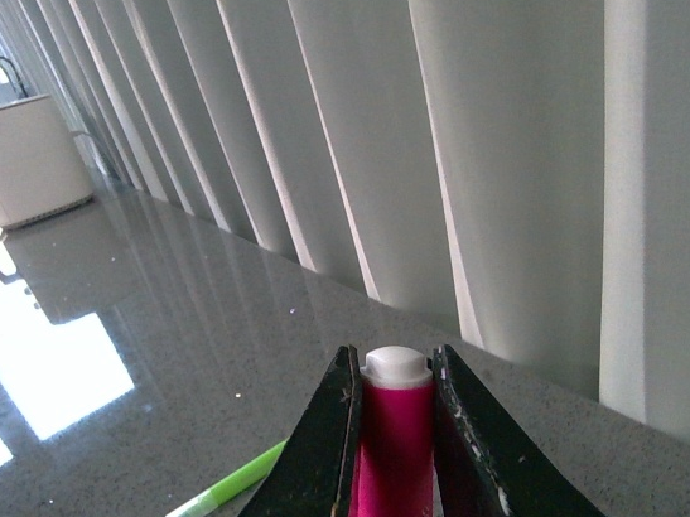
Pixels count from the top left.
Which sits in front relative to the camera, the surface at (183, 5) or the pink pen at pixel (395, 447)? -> The pink pen at pixel (395, 447)
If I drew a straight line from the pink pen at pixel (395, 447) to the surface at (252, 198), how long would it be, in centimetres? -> Approx. 71.1 centimetres
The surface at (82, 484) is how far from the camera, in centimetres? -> Approx. 45.0 centimetres
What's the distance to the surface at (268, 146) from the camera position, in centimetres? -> Approx. 62.7 centimetres
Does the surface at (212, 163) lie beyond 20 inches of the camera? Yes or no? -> Yes
